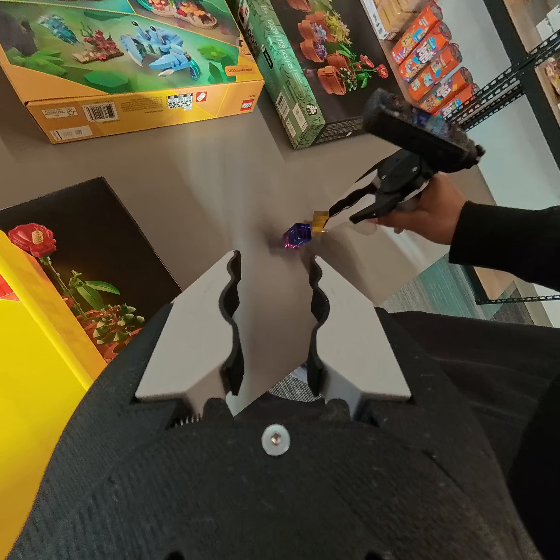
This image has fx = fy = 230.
viewer distance to pixel (372,348):
0.076 m
straight-line distance pixel (64,12) to pixel (326,543):
0.450 m
3D dist pixel (434,172) to pixel (46,52):
0.420 m
pixel (64,12) depth (from camera):
0.247 m
pixel (470,332) camera depth:
0.276 m
camera range to pixel (326,543):
0.038 m
